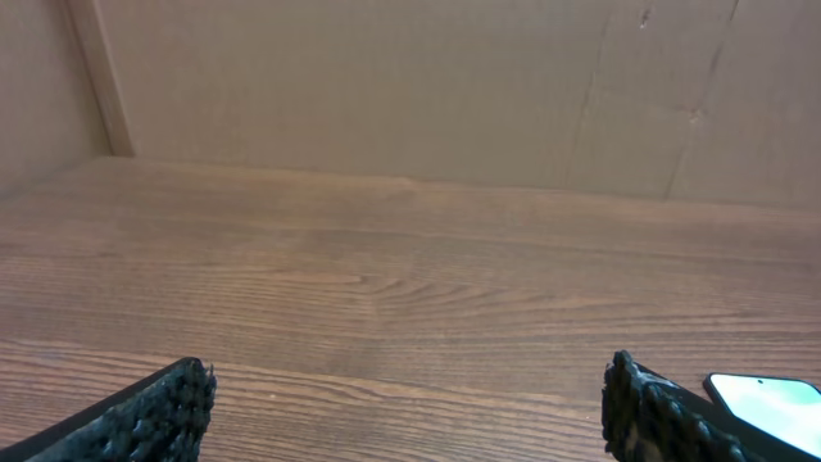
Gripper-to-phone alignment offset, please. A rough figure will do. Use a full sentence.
Pointing the fingers straight at the phone calls for a shift of 26cm right and 17cm down.

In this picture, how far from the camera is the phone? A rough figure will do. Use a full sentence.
The depth of the phone is 29cm.

